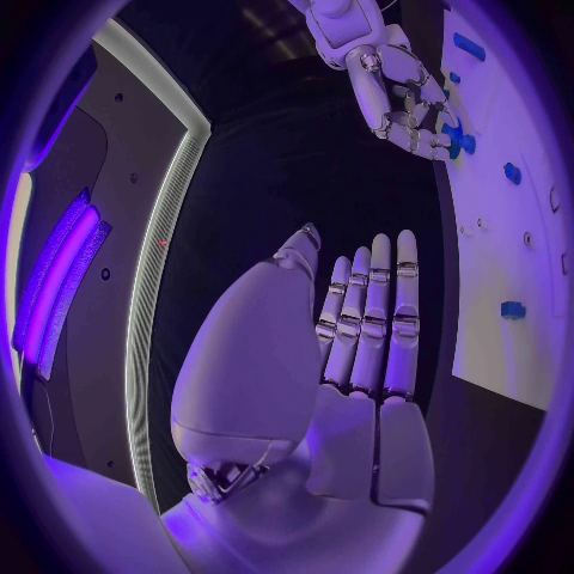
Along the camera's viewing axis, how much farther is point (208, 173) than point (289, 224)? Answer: around 14.7 in
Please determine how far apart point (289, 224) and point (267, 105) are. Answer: around 40.9 in
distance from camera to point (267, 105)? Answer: around 39.8 in
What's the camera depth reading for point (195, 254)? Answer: around 35.6 in
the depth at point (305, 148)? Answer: around 30.1 in
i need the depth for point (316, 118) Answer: around 31.0 in
